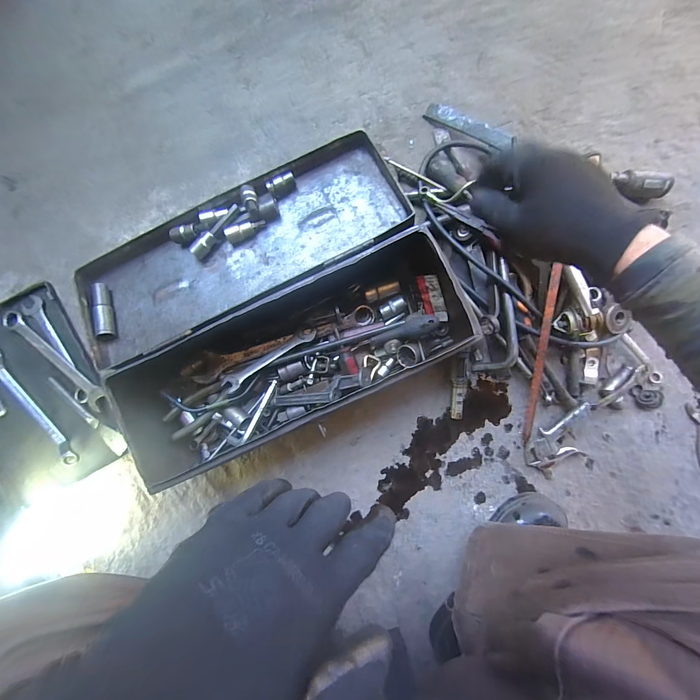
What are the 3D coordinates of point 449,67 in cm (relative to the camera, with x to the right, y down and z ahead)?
(16.9, -48.0, 54.1)

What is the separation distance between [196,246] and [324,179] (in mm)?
197

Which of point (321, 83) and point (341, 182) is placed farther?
point (321, 83)

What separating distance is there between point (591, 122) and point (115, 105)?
0.81 metres

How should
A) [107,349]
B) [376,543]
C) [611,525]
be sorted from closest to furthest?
[376,543]
[107,349]
[611,525]

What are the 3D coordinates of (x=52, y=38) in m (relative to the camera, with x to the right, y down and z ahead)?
(-0.519, -0.544, 0.556)

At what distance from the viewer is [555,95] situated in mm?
540

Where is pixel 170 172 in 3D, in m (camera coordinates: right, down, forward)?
(-0.308, -0.305, 0.548)

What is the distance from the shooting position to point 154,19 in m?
0.57

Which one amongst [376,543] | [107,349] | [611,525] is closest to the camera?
[376,543]

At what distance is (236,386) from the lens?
45.2 centimetres

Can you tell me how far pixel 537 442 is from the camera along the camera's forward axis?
491mm

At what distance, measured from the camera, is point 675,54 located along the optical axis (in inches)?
20.90

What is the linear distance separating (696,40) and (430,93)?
446 millimetres

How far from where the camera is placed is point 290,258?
424 millimetres

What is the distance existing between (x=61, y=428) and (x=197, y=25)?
741 mm

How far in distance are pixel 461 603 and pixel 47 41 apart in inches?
43.70

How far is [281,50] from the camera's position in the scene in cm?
55.7

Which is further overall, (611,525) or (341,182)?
(611,525)

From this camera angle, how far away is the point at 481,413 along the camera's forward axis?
20.23 inches

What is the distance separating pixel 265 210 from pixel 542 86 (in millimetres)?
524

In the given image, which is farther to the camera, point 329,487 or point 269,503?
point 329,487

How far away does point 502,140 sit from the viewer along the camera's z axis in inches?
19.25
